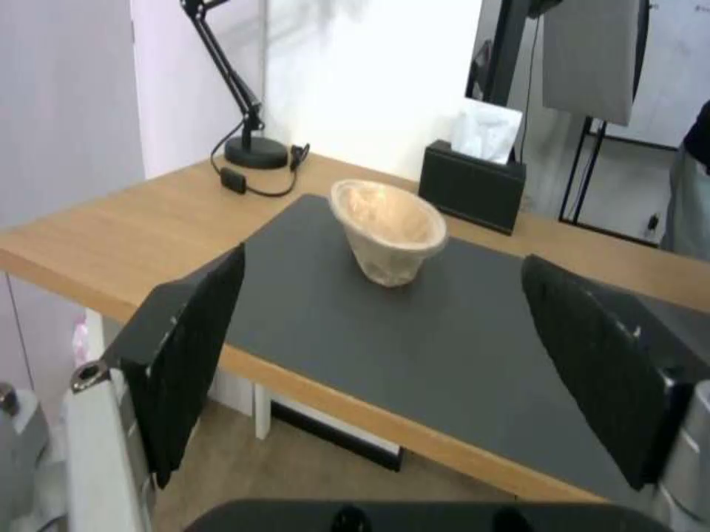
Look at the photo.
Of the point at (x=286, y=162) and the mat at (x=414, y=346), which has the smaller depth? The mat at (x=414, y=346)
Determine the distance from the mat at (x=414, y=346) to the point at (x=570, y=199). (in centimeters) 296.5 centimeters
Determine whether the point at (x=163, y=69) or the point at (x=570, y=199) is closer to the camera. The point at (x=163, y=69)
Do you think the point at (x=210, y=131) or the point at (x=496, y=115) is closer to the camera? The point at (x=496, y=115)
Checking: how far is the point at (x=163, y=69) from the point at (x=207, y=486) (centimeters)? 96.2 centimeters
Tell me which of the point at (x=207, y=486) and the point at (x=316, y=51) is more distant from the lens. The point at (x=207, y=486)
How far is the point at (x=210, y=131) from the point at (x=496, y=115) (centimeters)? 76.7 centimeters
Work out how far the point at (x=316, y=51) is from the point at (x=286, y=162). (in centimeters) 25.2 centimeters
